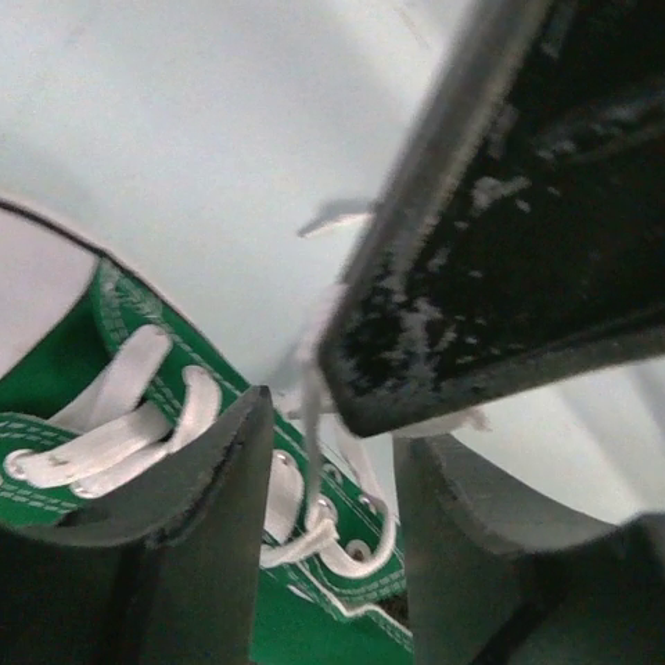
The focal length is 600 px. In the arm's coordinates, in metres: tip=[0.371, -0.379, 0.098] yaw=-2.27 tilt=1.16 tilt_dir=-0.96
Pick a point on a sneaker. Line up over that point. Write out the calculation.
Sneaker: at (20, 377)
Going straight down, the gripper lands at: (209, 423)
Error right in the picture ≈ -0.066 m
Error up in the picture ≈ 0.007 m
Picture right, in the arm's axes = (cos(yaw), sin(yaw)) = (cos(-2.27), sin(-2.27)) = (-0.644, -0.765)
Picture up, in the arm's axes = (-sin(yaw), cos(yaw)) = (0.765, -0.644)
Move = error right × picture right + error up × picture up = -0.066 × (-0.644, -0.765) + 0.007 × (0.765, -0.644) = (0.048, 0.046) m
Goal = tip + move = (0.371, -0.379) + (0.048, 0.046) = (0.419, -0.333) m
Distance to move = √(0.048² + 0.046²) = 0.066 m
Lined up before the move (within 0.02 m)? 0.066 ≥ 0.02, so no
